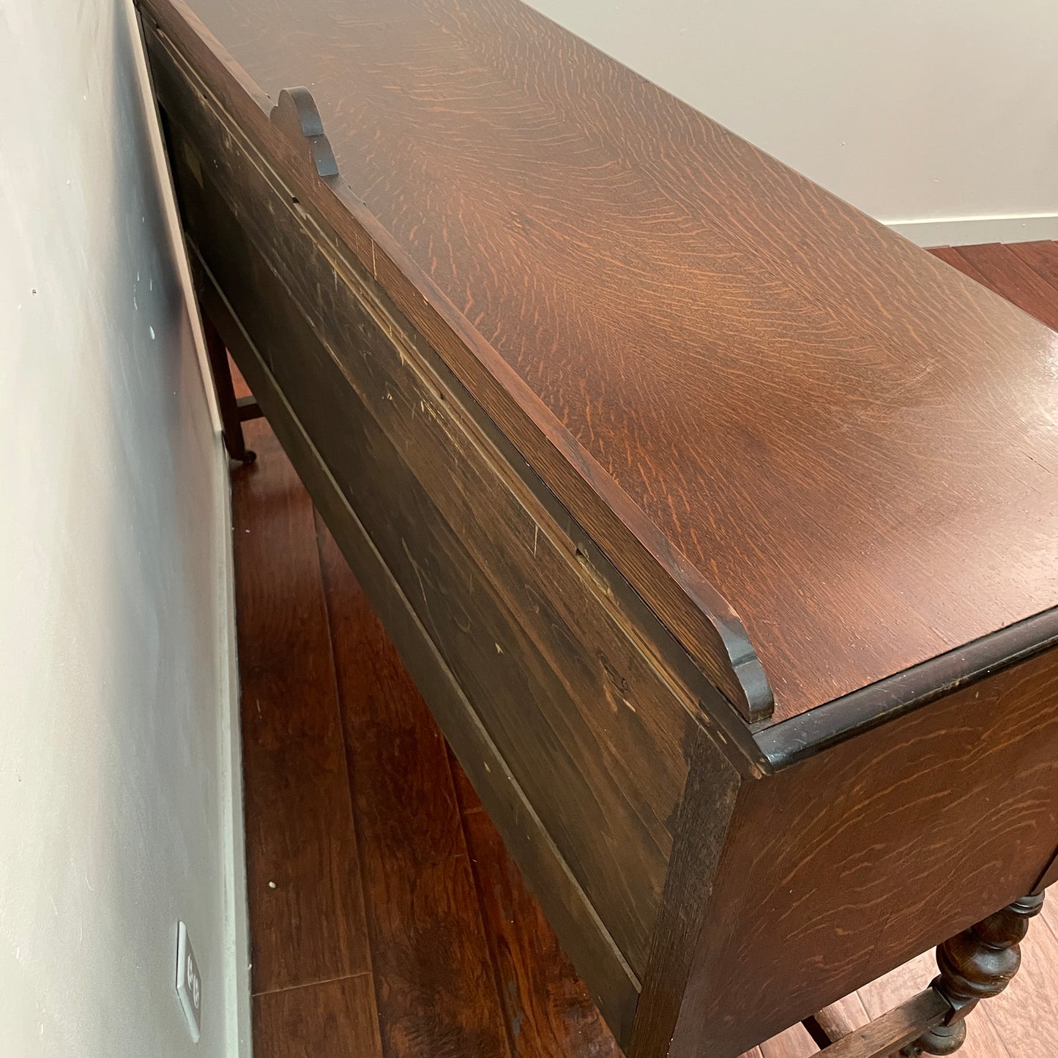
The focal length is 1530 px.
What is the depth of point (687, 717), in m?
0.965
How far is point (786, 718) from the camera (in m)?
0.941
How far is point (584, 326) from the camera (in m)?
1.196
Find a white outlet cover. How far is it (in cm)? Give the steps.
Location: (188, 982)
Edges: (180, 922), (197, 1042)
Apparent span = √((197 − 180)² + (1042 − 922)²) = 121 px
True span ≈ 10.0 cm
Distance from the camera = focal length × true span ÷ apparent span = 1530 × 10.0 ÷ 121 = 126.4 cm
